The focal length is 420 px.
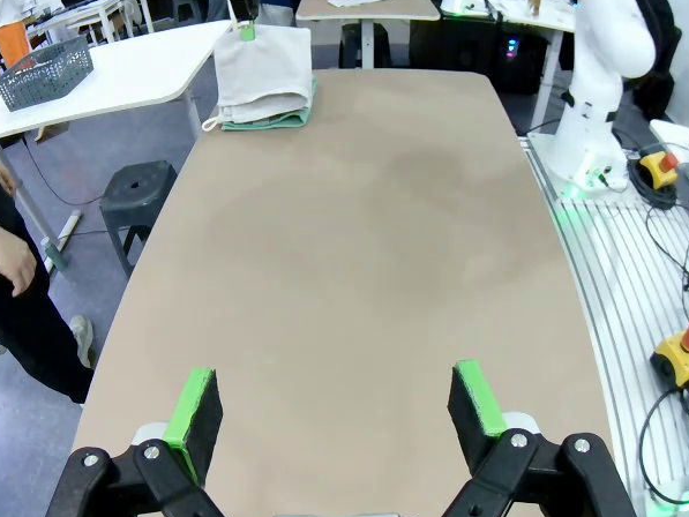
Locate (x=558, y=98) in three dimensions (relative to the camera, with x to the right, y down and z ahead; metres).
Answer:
(1.462, -1.089, 2.462)

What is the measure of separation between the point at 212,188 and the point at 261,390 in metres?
0.35

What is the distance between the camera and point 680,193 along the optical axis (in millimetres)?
809

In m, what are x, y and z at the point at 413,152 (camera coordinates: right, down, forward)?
(0.116, -0.177, 0.682)

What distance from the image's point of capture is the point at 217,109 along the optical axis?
0.81 meters

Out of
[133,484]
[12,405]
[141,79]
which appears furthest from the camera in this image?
[12,405]

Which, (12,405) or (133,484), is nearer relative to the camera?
(133,484)

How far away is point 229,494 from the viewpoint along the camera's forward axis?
0.35 m

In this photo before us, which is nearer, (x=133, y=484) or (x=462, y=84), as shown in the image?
(x=133, y=484)

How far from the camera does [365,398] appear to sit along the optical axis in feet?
1.36

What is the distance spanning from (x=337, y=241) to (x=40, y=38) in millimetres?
4545

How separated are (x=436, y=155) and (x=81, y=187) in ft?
7.45

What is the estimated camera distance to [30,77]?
951mm

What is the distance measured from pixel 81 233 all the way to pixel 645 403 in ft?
7.63

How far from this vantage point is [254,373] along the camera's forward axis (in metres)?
0.44

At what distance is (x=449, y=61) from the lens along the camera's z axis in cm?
177.0

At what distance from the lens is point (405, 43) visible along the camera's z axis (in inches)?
110.54
